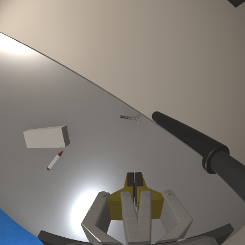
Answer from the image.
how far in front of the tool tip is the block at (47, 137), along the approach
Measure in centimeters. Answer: About 15.5 cm.
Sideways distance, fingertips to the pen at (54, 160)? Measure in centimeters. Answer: Left 19.7 cm.
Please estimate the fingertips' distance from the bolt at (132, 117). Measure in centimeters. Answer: About 17.2 cm.
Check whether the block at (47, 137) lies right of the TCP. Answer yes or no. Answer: No.
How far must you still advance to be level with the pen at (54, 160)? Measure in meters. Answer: About 0.171 m.
